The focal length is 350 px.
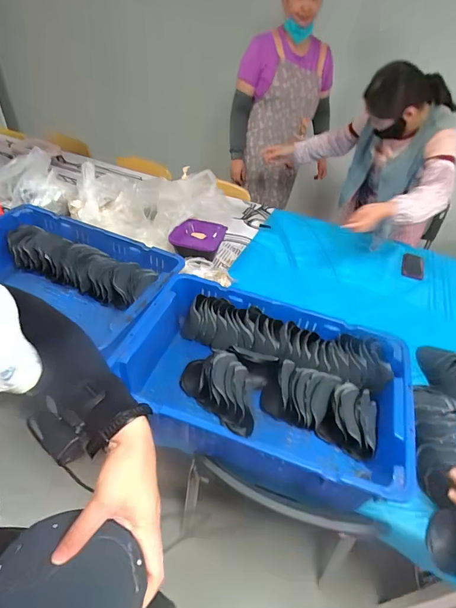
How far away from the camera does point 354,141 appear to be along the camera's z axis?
156.7 cm

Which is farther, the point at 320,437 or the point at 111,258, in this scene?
the point at 111,258

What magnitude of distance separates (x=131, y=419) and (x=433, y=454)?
0.700 meters

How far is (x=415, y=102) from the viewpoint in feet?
3.893

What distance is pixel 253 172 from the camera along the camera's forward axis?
6.402ft

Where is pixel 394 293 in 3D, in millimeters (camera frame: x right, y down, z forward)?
(631, -41, 1338)

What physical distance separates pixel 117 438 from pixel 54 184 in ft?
5.089

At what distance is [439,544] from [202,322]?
2.391 ft

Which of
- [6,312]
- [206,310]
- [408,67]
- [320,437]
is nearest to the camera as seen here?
[6,312]

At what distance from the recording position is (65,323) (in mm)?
460

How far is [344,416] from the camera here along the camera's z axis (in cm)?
82.7

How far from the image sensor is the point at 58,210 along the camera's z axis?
4.951 feet

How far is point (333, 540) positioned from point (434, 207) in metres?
1.198

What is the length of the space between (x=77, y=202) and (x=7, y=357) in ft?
4.114

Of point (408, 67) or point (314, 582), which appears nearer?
point (408, 67)

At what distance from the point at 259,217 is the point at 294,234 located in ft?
0.643

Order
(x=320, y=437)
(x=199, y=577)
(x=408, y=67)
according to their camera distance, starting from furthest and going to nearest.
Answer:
(x=199, y=577), (x=408, y=67), (x=320, y=437)

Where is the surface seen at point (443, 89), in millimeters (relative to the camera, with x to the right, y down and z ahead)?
(724, -720, 1186)

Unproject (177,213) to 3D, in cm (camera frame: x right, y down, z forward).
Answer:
(-19.0, -33.9, 132.8)

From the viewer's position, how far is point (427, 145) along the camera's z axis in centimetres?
123.2

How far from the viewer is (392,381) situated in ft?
2.819

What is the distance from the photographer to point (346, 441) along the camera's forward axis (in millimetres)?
838
